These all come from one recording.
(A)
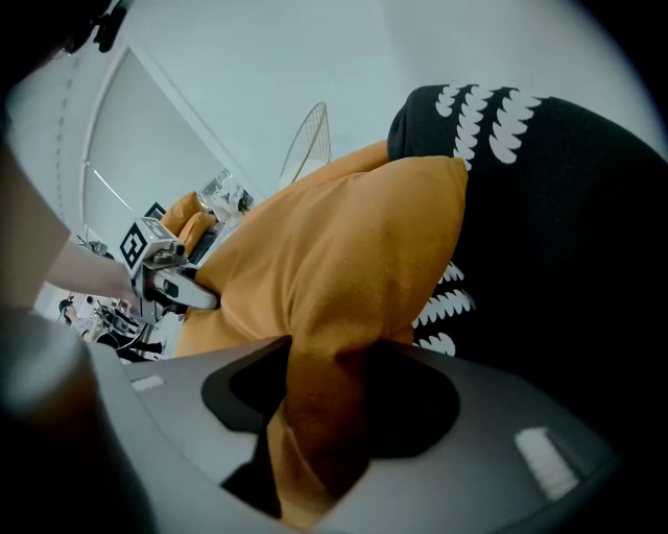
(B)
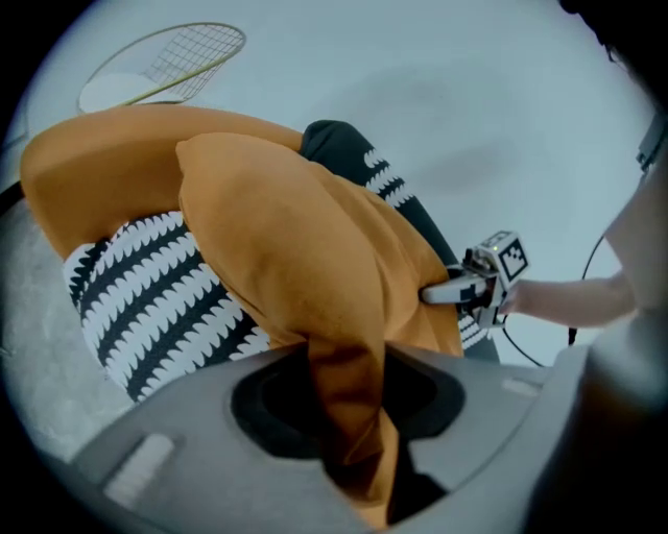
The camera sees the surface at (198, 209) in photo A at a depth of 805 mm.
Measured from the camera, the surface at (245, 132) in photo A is 809 mm away.
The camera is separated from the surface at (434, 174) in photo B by 383 mm.
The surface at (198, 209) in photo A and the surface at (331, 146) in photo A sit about 917 mm from each other.
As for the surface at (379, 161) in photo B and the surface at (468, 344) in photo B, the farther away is the surface at (468, 344) in photo B.
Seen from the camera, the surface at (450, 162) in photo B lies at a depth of 348 mm.
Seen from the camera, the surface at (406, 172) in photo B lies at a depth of 411 mm.
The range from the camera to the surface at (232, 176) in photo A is 1096 mm.
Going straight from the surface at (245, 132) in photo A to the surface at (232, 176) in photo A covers 409 mm.
